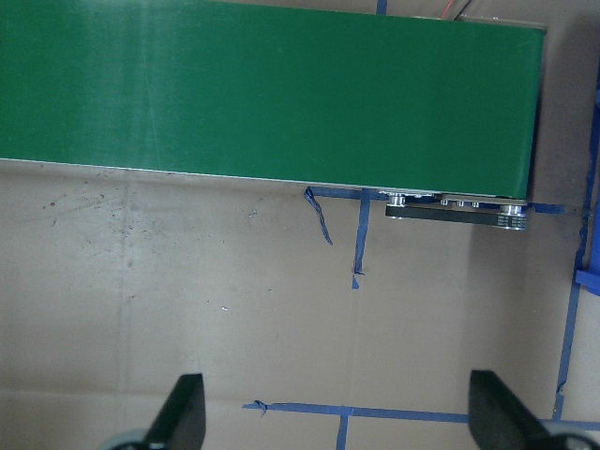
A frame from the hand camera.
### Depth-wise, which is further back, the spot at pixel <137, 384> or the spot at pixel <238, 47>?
spot at pixel <137, 384>

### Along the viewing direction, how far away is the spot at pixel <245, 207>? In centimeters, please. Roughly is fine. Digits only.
46

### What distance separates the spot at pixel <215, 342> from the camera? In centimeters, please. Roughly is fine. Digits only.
47

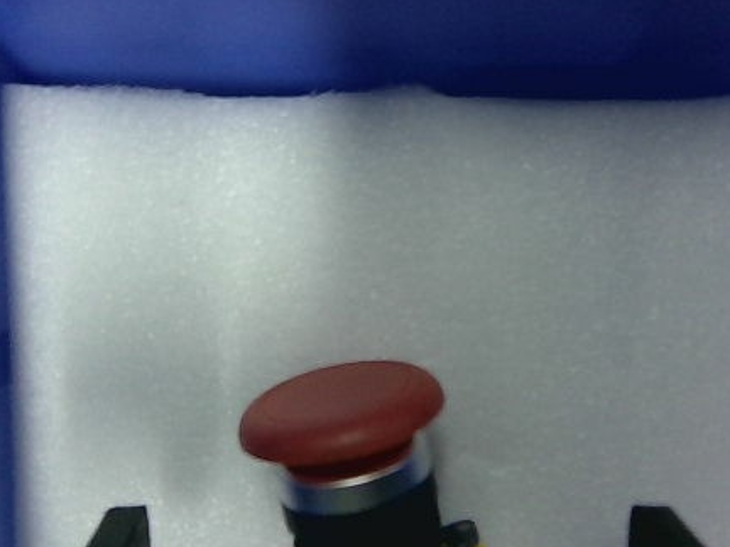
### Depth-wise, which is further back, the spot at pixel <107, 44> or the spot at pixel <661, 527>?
spot at pixel <107, 44>

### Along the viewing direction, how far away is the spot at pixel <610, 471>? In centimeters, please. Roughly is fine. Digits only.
18

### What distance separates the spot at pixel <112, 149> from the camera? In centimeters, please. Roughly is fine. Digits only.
17

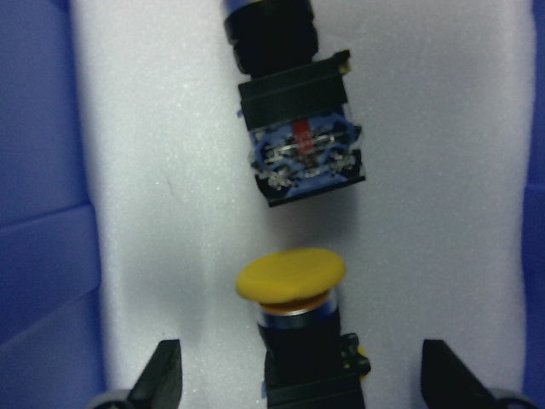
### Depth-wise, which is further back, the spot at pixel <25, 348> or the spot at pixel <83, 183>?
spot at pixel <83, 183>

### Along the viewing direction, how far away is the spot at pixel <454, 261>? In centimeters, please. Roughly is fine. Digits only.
16

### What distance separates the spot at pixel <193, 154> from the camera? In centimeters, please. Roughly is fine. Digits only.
16

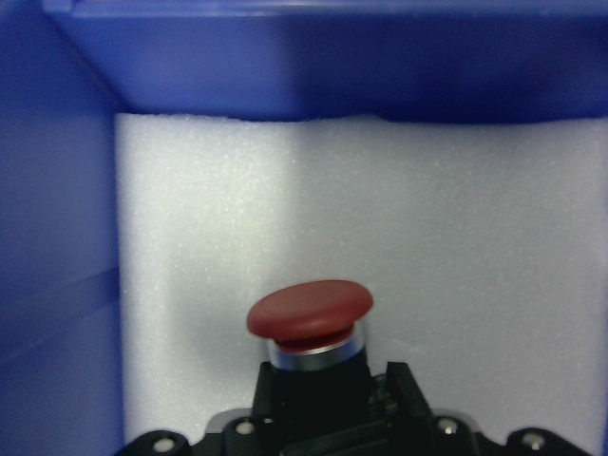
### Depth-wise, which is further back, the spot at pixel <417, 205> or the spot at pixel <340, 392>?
spot at pixel <417, 205>

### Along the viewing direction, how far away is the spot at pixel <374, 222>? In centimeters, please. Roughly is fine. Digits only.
18

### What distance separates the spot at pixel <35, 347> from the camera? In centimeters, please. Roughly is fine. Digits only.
14

